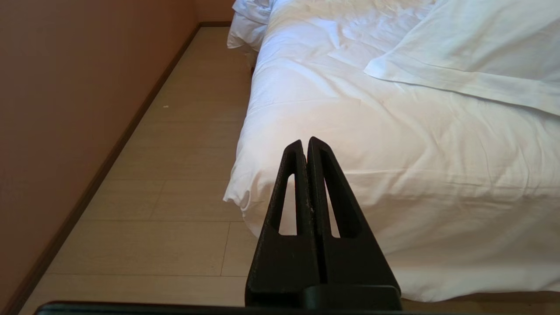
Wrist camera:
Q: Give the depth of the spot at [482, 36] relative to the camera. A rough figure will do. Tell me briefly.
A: 45 centimeters or so.
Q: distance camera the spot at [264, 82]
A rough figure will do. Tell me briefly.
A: Its depth is about 60 centimeters.
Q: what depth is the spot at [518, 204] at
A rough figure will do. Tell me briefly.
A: 41 centimeters or so.
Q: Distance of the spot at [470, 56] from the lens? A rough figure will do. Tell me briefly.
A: 47 centimeters.
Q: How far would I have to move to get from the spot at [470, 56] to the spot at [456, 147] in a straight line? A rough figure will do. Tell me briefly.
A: I get 17 centimeters.
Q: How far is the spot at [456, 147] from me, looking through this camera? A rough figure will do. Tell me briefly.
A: It's 43 centimeters away.
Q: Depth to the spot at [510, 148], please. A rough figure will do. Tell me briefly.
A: 42 centimeters.
